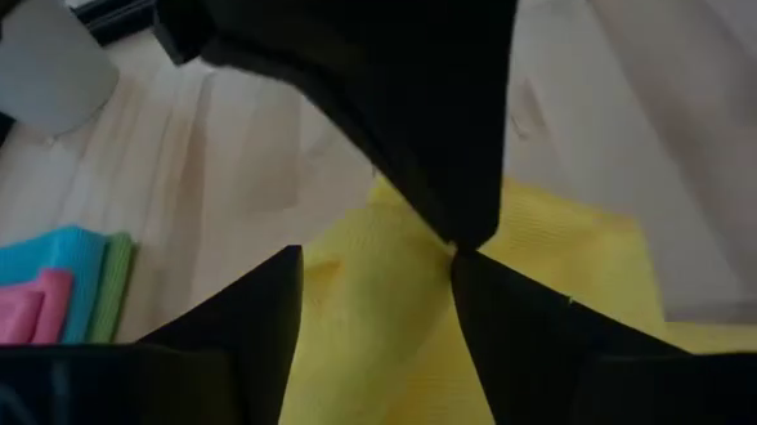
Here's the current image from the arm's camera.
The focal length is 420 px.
### How far must the end effector move forward until its tips are level with the blue cloth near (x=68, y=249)?
A: 165 mm B: 76 mm C: 243 mm D: 112 mm
D

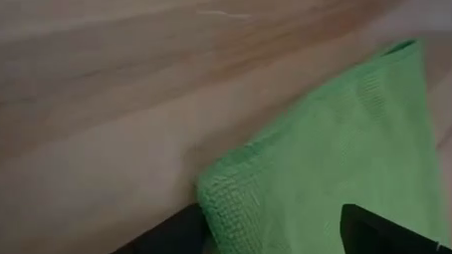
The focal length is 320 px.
### How far must the end effector move forward until its tips are level with the green towel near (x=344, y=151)?
A: 101 mm B: 53 mm
B

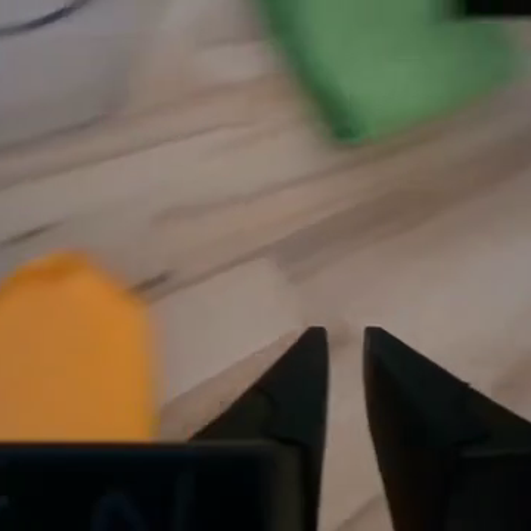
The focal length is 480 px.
### How far must the end effector move forward until its tips are level with the green towel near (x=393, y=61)?
A: 236 mm B: 153 mm C: 363 mm D: 559 mm
A

